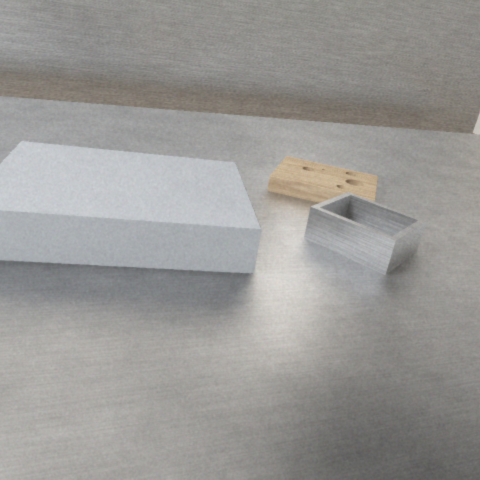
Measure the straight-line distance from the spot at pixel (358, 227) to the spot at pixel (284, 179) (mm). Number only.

140

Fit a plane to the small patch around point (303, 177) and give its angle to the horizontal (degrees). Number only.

1

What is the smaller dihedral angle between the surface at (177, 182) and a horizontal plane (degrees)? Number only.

0

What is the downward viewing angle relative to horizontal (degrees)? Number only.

25

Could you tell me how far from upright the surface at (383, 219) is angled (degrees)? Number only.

0

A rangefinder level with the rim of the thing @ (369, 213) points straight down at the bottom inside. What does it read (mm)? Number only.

24

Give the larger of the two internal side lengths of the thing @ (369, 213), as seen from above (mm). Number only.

65

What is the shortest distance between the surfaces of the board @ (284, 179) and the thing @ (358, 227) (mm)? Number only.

36

